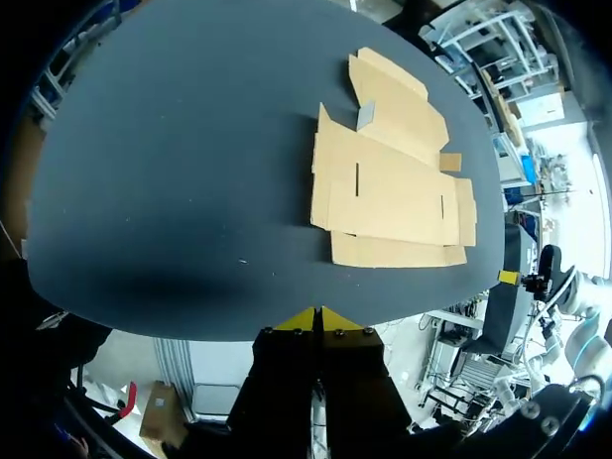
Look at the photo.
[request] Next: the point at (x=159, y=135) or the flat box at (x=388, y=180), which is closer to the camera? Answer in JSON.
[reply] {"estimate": "point at (x=159, y=135)"}
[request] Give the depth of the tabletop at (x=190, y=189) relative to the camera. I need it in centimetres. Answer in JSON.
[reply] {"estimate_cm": 17.8}
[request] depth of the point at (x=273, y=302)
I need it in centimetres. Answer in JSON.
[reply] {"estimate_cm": 20.1}
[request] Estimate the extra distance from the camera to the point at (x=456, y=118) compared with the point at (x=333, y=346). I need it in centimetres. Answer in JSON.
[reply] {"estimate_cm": 32.5}
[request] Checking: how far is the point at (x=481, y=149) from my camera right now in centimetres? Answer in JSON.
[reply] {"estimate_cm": 44.6}
